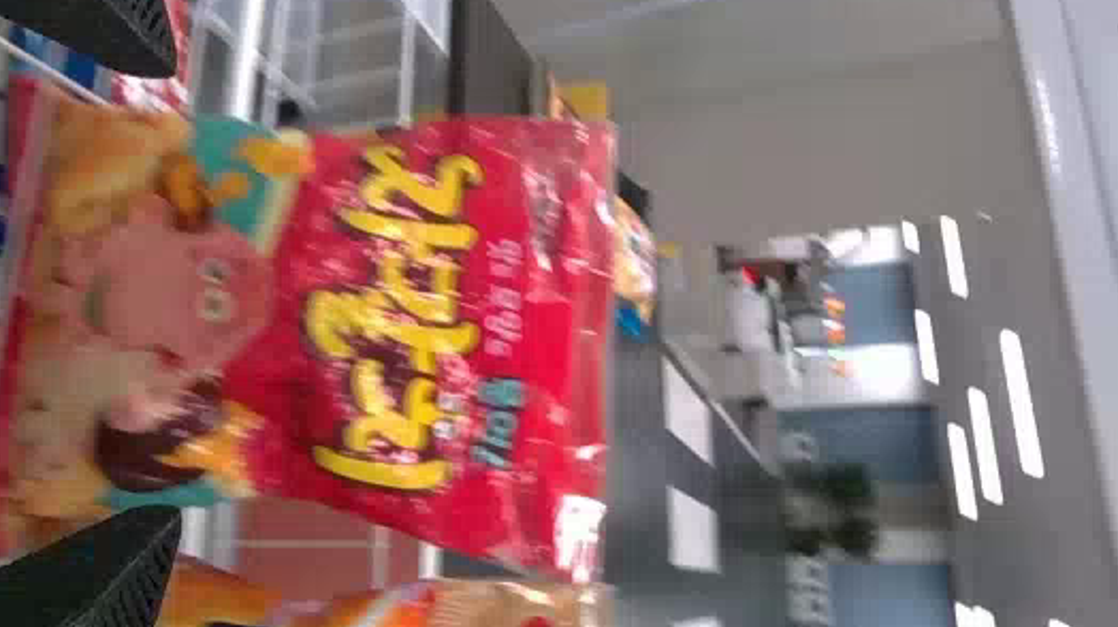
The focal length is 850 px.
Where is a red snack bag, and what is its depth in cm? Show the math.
Location: (421, 376)
Endpoints: (410, 532), (425, 125)
Size in pixels = √((425 − 410)² + (532 − 125)²) = 407 px
Actual size ≈ 14.6 cm
Depth = focal length × actual size ÷ size in pixels = 850 × 14.6 ÷ 407 = 30.5 cm
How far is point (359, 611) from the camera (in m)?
0.264
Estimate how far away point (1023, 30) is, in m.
0.289
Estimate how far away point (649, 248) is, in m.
1.622
